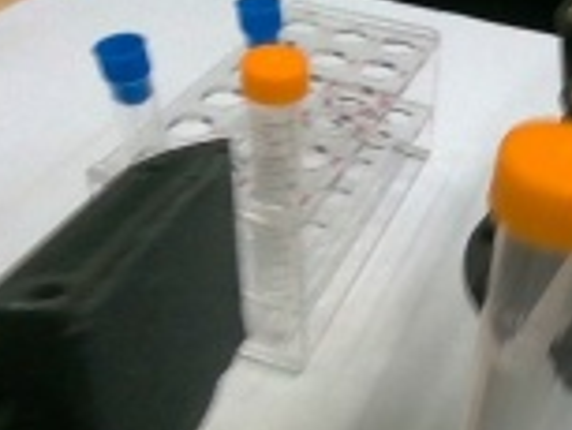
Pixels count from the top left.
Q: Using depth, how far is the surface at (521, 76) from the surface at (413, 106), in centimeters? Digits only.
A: 12.0
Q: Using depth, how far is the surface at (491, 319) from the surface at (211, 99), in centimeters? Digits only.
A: 22.7
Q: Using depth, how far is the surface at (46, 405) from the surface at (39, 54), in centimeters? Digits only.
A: 47.2
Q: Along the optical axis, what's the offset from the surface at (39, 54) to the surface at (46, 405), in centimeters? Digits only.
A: -44.2
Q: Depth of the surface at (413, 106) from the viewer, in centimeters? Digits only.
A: 39.7
